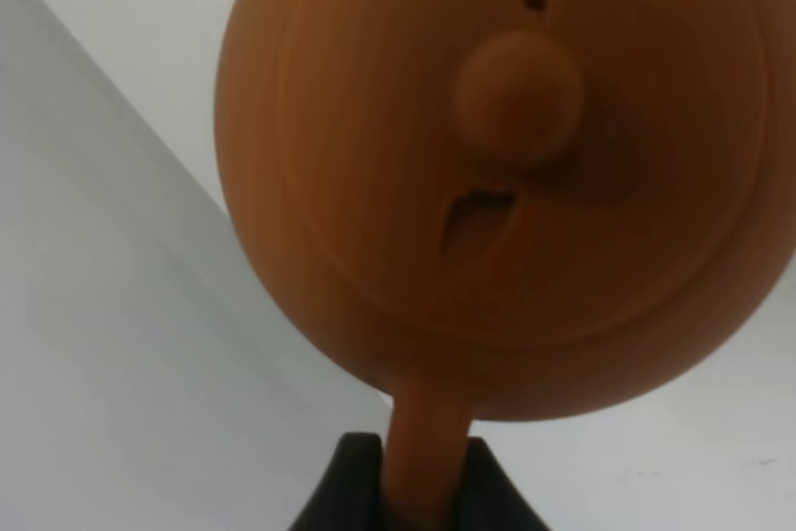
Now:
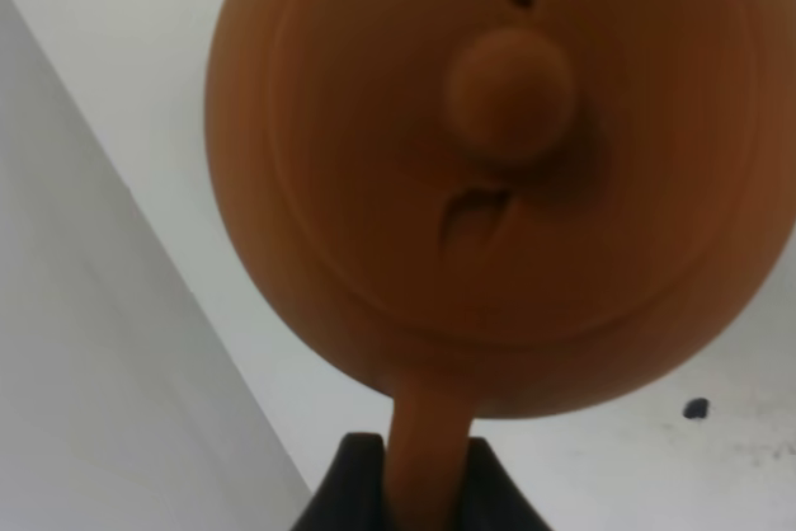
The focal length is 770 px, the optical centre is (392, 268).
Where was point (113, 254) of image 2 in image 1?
[244, 312]
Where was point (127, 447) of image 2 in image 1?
[285, 497]
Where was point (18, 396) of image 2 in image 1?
[178, 462]
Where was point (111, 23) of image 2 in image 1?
[202, 99]
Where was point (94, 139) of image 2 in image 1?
[208, 207]
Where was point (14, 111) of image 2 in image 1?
[134, 194]
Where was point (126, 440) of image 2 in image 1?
[283, 489]
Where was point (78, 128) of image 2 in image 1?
[193, 199]
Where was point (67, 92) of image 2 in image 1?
[177, 167]
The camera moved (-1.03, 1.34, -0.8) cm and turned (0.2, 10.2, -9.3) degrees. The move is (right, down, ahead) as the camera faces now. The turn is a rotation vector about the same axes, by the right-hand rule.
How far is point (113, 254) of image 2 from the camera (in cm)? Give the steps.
In image 1: (244, 312)
Lens distortion: small
With the camera's turn undone = (244, 312) rotated by (-0.2, -10.2, 9.3) degrees = (90, 280)
Parallax in y = 280 − 254 = 26 px
Pixels from centre = 280 − 268 = 12 px
Depth = (focal length × move down − pixels from centre × move ahead) / parallax = (770 × 1.34 − 12 × (-0.8)) / 26 = (1031.8 − (-9.6)) / 26 = 1041.4 / 26 = 40.1 cm
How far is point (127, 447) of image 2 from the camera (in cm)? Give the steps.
In image 1: (285, 497)
Lens distortion: small
With the camera's turn undone = (285, 497) rotated by (-0.2, -10.2, 9.3) degrees = (102, 478)
Parallax in y = 478 − 447 = 31 px
Pixels from centre = 478 − 268 = 210 px
Depth = (focal length × move down − pixels from centre × move ahead) / parallax = (770 × 1.34 − 210 × (-0.8)) / 31 = (1031.8 − (-168)) / 31 = 1199.8 / 31 = 38.7 cm
